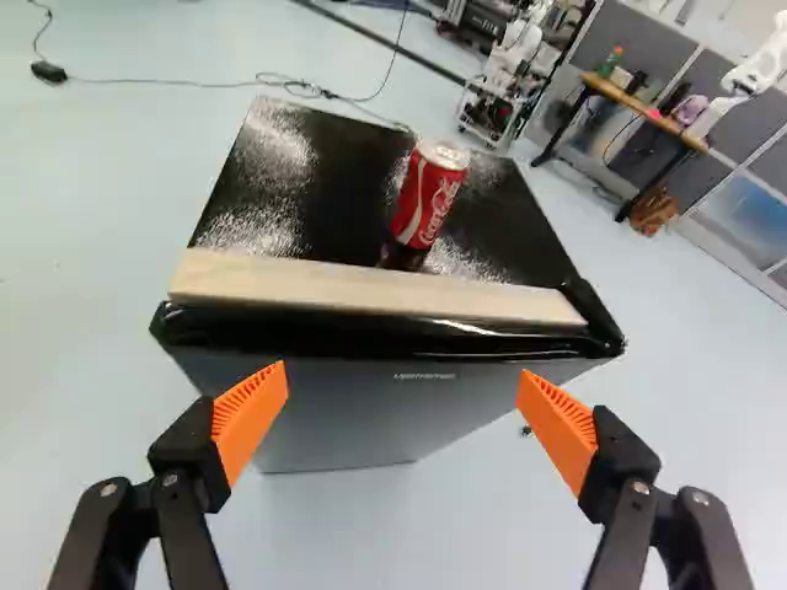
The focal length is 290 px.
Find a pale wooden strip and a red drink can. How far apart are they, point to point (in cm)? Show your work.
Pale wooden strip: at (369, 287), depth ≈ 30.8 cm
Red drink can: at (427, 200), depth ≈ 29.9 cm
Difference across the image ≈ 10.6 cm
Depth difference = 30.8 - 29.9 = 0.9 cm
Straight-line distance = √(difference across the image² + depth difference²) = √(10.6² + 0.9²) = 10.6 cm
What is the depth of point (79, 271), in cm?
97.3
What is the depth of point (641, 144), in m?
2.57
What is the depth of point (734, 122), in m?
2.18
